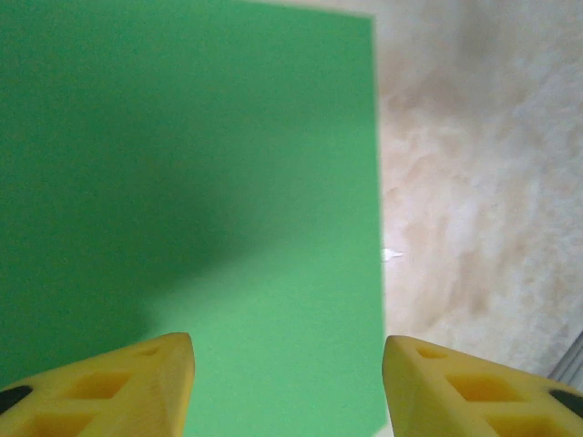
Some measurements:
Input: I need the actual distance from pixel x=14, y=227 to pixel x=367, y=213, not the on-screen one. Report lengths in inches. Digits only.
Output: 4.8
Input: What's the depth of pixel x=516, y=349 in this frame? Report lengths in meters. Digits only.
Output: 0.305
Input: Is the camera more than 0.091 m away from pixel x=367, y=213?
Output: yep
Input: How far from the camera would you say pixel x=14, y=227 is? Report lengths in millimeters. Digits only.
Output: 78
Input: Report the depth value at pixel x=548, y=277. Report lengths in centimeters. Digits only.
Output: 33.5
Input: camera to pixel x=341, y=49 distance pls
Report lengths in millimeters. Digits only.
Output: 131
